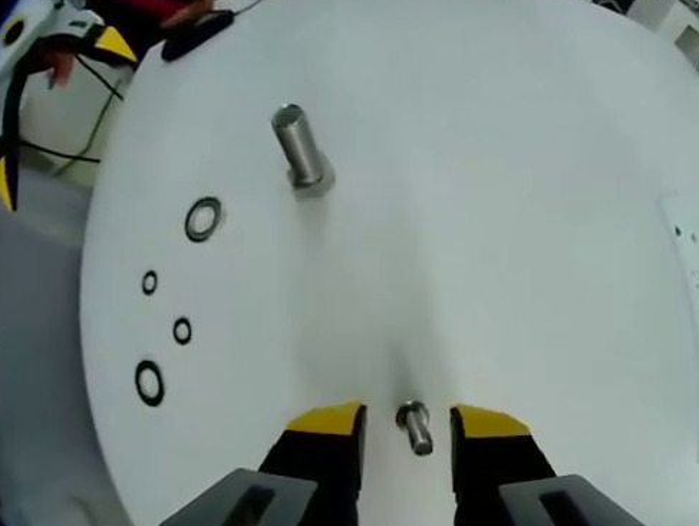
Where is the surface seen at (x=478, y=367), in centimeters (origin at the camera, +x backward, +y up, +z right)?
(-16.0, -6.1, 7.5)

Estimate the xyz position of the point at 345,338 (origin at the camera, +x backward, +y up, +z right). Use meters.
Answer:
(-0.174, -0.044, -0.003)

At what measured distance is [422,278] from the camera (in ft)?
0.586

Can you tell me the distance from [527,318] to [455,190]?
9.7 centimetres

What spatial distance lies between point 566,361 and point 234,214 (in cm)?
24.7

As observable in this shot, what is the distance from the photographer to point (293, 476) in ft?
0.210

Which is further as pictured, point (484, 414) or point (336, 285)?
point (336, 285)

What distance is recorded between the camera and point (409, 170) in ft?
0.656

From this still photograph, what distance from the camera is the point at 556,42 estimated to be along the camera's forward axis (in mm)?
240

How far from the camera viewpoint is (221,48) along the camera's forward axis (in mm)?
282

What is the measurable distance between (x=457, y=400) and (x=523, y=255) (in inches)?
4.01

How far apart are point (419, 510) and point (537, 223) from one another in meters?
0.207

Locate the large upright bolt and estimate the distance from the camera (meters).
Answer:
(299, 147), 0.158 meters

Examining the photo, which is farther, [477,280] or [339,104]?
[339,104]

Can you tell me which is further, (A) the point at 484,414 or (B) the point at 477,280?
(B) the point at 477,280

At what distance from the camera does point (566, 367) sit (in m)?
0.150

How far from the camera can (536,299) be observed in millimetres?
166

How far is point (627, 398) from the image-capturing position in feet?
0.439

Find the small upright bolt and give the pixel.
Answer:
(416, 431)
